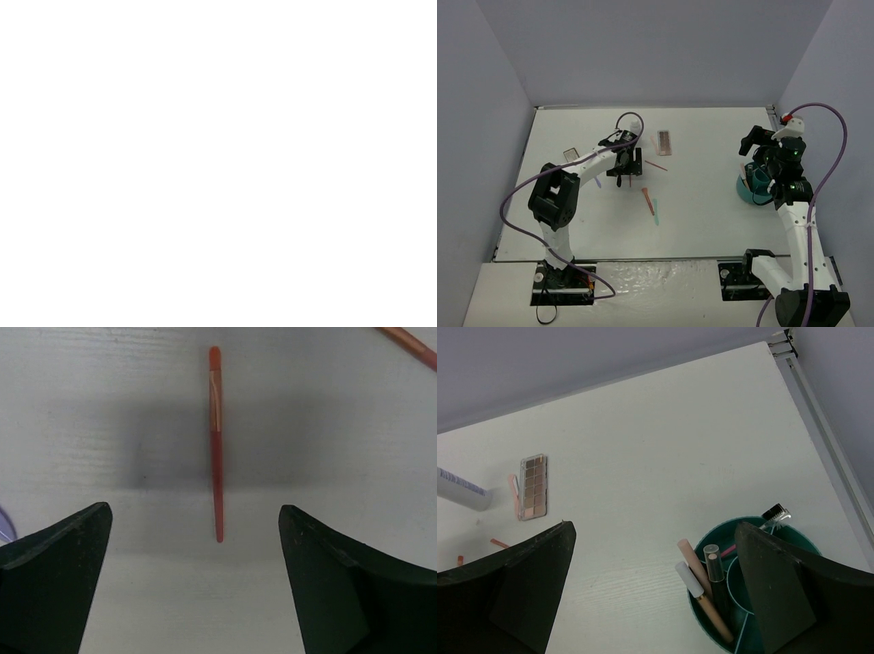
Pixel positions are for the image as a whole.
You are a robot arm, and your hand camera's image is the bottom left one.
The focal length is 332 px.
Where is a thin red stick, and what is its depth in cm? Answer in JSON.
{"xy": [216, 442], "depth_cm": 16.6}
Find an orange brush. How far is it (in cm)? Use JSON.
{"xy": [417, 347], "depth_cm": 14.9}
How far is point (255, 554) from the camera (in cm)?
19.6
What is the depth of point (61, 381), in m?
0.153
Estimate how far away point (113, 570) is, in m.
0.198
